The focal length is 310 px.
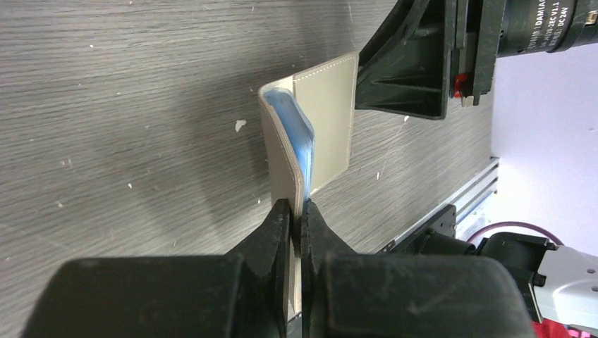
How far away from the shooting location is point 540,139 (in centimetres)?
54.1

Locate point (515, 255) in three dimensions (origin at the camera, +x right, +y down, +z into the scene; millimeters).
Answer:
(239, 93, 331)

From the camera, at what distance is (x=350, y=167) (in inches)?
12.28

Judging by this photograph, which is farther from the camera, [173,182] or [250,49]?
[250,49]

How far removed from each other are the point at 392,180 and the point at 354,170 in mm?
75

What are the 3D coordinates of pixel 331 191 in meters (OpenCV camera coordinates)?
(0.032, 0.021, 0.300)

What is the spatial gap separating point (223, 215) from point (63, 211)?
0.096 m

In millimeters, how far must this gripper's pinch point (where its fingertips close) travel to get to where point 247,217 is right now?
101

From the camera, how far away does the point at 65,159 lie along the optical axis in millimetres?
160

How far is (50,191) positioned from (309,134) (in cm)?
13.9

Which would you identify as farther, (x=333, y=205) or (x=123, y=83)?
(x=333, y=205)

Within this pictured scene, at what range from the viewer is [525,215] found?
0.606 metres

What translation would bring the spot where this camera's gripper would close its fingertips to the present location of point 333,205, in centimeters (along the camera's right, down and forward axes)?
(3.8, 1.6, 15.6)

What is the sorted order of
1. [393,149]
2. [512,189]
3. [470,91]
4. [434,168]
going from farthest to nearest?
[512,189]
[434,168]
[393,149]
[470,91]

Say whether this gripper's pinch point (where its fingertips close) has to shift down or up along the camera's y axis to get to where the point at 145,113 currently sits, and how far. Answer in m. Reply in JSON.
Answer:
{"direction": "up", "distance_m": 0.052}

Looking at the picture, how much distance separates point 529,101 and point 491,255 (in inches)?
13.32

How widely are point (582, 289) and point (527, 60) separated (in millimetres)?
393

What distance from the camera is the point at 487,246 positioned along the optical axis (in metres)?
0.362

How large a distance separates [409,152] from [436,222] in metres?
0.133

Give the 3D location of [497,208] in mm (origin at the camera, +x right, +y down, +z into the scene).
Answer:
(422, 79, 642)

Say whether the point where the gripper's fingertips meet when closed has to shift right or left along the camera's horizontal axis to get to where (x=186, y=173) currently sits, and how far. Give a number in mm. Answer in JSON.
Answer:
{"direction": "left", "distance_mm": 72}

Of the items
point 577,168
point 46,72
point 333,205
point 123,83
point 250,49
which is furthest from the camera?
point 577,168

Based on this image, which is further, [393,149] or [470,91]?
[393,149]

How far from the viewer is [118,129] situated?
0.568 ft

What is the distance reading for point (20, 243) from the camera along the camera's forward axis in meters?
0.153

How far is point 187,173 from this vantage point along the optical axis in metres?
0.203

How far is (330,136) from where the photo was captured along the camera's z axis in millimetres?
227
